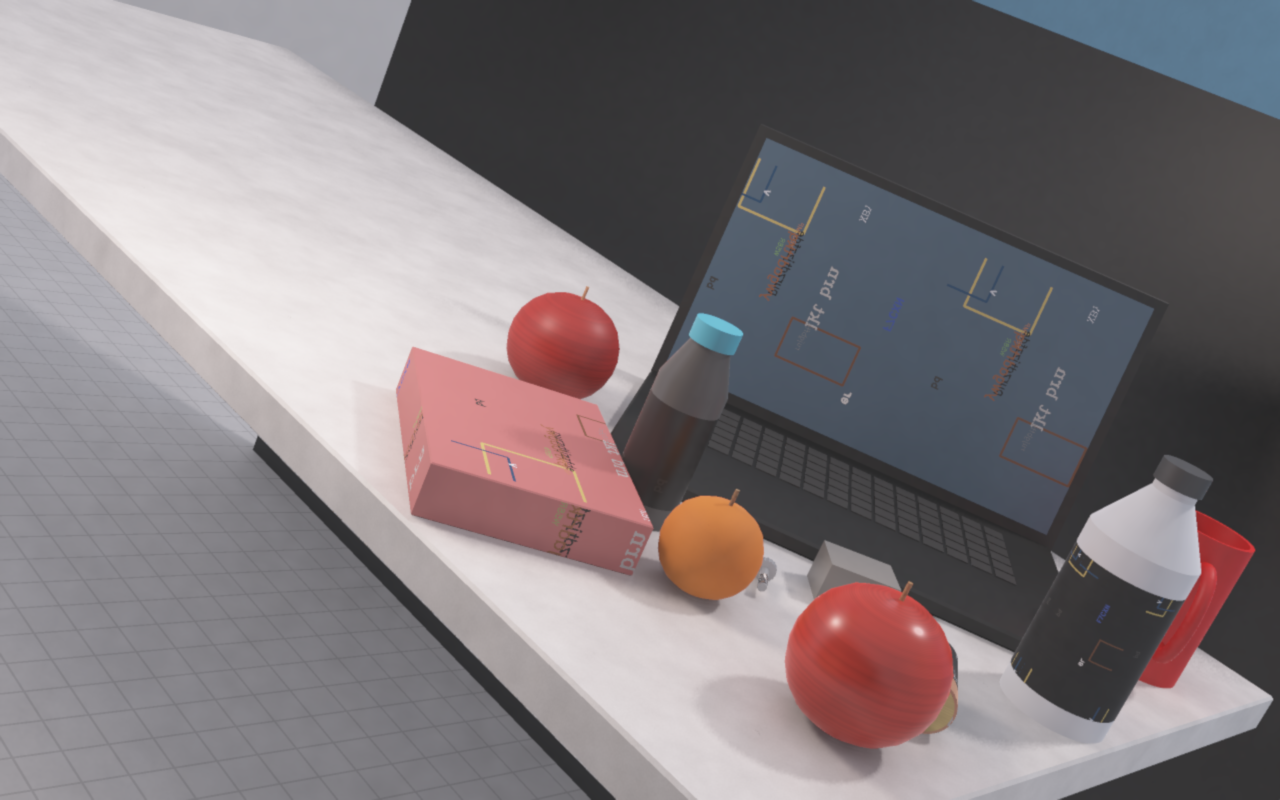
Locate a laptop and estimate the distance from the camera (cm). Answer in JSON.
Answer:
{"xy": [904, 381], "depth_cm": 115.0}

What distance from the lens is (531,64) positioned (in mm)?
1904

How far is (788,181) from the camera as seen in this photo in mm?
1147

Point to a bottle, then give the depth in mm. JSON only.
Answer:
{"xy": [680, 417], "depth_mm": 848}

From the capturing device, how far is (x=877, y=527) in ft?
3.344

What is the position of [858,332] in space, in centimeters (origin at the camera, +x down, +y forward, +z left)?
(-5.5, 115.1, -17.7)

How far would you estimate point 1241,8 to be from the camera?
4.029 m

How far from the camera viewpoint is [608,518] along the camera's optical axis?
78.1 centimetres

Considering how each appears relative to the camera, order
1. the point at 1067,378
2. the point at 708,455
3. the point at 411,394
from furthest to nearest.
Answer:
the point at 1067,378
the point at 708,455
the point at 411,394

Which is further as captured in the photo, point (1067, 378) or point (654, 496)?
point (1067, 378)

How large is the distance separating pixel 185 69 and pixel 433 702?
2.730 feet

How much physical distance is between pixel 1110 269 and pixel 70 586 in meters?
1.261

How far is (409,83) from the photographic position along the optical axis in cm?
207.5

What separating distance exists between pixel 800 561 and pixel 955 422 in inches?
11.09

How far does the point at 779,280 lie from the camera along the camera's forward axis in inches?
45.38

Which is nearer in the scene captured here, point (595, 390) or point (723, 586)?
point (723, 586)

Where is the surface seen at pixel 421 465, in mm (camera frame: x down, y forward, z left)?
(36, 768, 118)

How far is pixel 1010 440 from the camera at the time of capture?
1.147m

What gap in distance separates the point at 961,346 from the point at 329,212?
562 millimetres
